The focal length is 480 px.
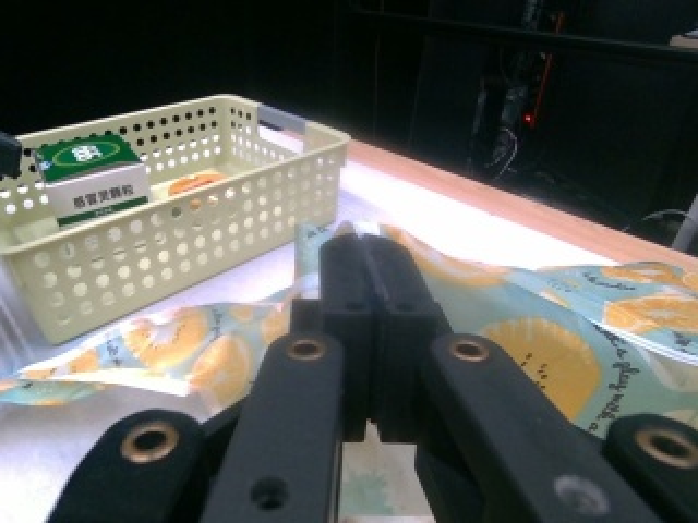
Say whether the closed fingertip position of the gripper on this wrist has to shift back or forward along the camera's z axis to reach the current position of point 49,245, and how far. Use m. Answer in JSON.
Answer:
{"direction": "forward", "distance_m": 0.157}

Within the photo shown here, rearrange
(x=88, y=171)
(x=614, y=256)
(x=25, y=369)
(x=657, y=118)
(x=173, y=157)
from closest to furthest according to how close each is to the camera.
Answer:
1. (x=25, y=369)
2. (x=88, y=171)
3. (x=614, y=256)
4. (x=173, y=157)
5. (x=657, y=118)

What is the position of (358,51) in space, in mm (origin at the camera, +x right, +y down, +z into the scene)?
(29, -654, 1474)

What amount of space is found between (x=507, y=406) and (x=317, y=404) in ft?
0.080

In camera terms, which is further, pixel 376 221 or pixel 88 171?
pixel 376 221

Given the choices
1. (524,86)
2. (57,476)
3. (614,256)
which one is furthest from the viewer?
(524,86)

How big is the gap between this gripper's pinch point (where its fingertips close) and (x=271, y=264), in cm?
28.9

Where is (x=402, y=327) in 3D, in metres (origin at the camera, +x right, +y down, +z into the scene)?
(0.009, 0.011, 0.080)

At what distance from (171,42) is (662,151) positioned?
143.4 centimetres

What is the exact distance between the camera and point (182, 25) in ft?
3.535

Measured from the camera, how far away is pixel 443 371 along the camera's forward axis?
6.9 centimetres

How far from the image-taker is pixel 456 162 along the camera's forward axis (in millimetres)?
1710

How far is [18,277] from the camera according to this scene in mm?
266

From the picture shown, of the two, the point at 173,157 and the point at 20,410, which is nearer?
the point at 20,410

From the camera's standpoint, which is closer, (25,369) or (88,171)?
(25,369)

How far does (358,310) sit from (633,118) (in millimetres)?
1778

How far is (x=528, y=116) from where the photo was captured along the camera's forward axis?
1.882 m

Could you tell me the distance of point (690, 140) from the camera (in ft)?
4.632

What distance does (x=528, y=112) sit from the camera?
1878 mm

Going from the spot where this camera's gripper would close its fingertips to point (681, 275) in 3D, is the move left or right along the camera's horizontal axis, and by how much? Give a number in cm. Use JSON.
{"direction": "right", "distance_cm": 23.8}

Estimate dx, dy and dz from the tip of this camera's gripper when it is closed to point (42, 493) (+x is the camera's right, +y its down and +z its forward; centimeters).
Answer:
(-15.3, 10.8, 11.0)

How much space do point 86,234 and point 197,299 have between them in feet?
0.313

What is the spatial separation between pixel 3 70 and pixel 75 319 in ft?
2.503

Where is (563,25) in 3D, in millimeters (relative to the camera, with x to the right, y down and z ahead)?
(784, -867, 1772)

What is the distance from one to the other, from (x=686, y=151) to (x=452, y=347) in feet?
5.548

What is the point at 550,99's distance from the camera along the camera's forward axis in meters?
1.815

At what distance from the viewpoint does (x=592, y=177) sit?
67.80 inches
